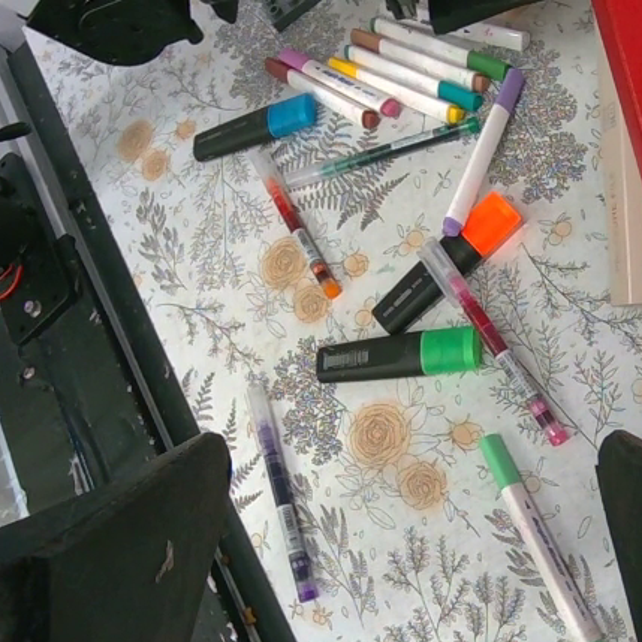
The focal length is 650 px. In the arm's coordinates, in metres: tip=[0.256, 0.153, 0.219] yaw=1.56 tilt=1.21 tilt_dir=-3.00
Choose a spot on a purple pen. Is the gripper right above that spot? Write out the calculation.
Purple pen: at (514, 83)
Going straight down, the gripper lands at: (572, 514)
Error right in the image ~ -0.012 m
Error up in the image ~ 0.267 m
Image right, in the arm's axes = (cos(yaw), sin(yaw)) = (cos(1.56), sin(1.56)) = (0.011, 1.000)
Image up, in the arm's axes = (-sin(yaw), cos(yaw)) = (-1.000, 0.011)
Move = error right * image right + error up * image up = -0.012 * (0.011, 1.000) + 0.267 * (-1.000, 0.011) = (-0.267, -0.009) m
Goal = tip + move = (0.256, 0.153) + (-0.267, -0.009) = (-0.011, 0.144) m
Distance to move = sqrt((-0.267)**2 + (-0.009)**2) = 0.267 m
Lined up (within 0.02 m)? 0.267 >= 0.02, so no
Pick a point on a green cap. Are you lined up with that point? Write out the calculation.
Green cap: at (448, 344)
Going straight down, the gripper lands at: (572, 514)
Error right in the image ~ -0.059 m
Error up in the image ~ 0.095 m
Image right, in the arm's axes = (cos(yaw), sin(yaw)) = (cos(1.56), sin(1.56)) = (0.011, 1.000)
Image up, in the arm's axes = (-sin(yaw), cos(yaw)) = (-1.000, 0.011)
Move = error right * image right + error up * image up = -0.059 * (0.011, 1.000) + 0.095 * (-1.000, 0.011) = (-0.096, -0.058) m
Goal = tip + move = (0.256, 0.153) + (-0.096, -0.058) = (0.160, 0.095) m
Distance to move = sqrt((-0.096)**2 + (-0.058)**2) = 0.112 m
Lined up (within 0.02 m)? 0.112 >= 0.02, so no
